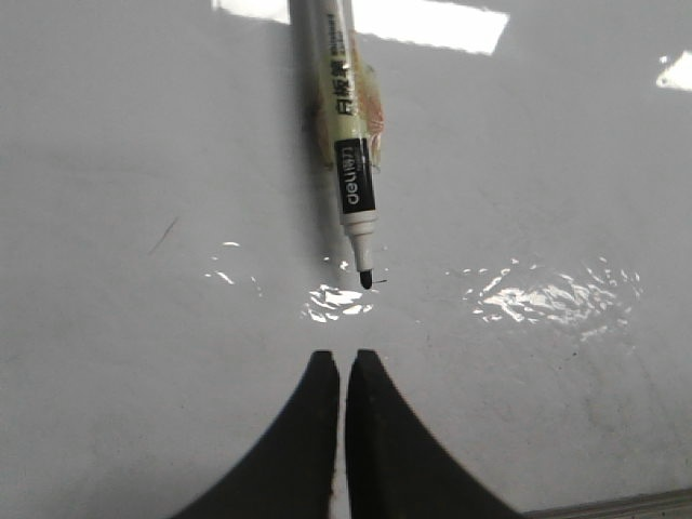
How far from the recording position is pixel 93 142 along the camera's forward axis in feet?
0.65

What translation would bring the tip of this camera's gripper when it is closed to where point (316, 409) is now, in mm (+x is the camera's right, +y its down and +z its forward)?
(-5, -5, -29)

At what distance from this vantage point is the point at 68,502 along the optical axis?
0.19 m

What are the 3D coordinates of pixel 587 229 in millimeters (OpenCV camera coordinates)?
(118, -4, 263)

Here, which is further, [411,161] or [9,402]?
[411,161]

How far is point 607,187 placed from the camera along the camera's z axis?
0.27 meters

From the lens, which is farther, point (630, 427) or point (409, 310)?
point (630, 427)

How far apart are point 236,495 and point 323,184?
0.17 metres

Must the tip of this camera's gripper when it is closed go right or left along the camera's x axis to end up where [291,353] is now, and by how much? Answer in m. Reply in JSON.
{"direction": "left", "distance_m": 0.022}

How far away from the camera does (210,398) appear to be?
207 millimetres

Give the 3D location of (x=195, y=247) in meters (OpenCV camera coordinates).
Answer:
(-0.059, 0.004, 0.209)

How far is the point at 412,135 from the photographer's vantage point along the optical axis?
9.37 inches

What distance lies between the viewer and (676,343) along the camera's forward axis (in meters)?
0.28

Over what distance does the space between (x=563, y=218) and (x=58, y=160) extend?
22.0cm

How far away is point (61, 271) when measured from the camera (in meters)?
0.19

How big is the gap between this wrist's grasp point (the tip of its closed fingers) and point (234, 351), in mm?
106

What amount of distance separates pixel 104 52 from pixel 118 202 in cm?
5.6

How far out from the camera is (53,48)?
194mm

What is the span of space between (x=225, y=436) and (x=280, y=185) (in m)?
0.10

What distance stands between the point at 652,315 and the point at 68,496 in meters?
0.27

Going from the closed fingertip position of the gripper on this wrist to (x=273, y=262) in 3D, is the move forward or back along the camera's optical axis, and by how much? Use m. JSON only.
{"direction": "forward", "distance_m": 0.102}

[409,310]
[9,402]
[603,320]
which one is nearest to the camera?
[9,402]

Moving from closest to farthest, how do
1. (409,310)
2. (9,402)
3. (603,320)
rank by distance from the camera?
(9,402)
(409,310)
(603,320)

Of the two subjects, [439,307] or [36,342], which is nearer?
[36,342]

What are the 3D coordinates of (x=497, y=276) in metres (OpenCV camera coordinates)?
(0.070, 0.018, 0.248)

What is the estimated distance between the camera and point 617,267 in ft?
0.88
